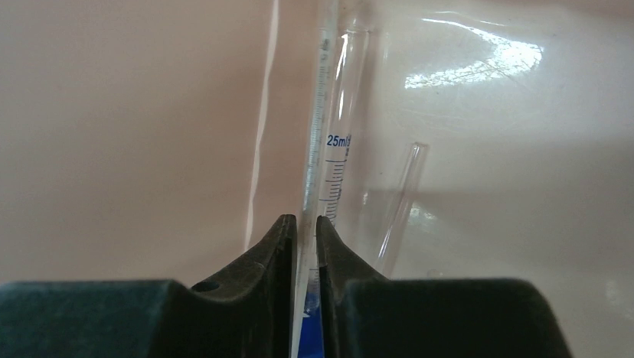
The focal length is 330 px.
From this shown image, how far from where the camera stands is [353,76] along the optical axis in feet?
0.503

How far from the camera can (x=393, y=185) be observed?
164 millimetres

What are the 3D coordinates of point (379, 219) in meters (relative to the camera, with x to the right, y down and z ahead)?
(0.033, 0.022, 0.174)

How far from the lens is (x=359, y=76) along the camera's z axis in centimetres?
15.3

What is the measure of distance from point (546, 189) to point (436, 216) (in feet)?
0.149

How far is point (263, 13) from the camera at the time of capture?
12.7 cm

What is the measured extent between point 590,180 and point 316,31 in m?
0.119

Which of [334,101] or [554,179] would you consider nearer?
[554,179]

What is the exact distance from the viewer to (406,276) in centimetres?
17.3

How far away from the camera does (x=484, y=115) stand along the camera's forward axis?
132mm

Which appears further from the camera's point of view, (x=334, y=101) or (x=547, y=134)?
(x=334, y=101)

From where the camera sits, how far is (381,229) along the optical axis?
17.5cm

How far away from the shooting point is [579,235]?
12.3 centimetres

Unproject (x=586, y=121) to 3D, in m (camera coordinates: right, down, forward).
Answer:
(0.093, -0.020, 0.113)

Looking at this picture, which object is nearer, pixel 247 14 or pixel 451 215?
pixel 247 14

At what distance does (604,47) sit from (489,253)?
8.6 cm

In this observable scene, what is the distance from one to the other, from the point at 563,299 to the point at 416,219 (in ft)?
0.214
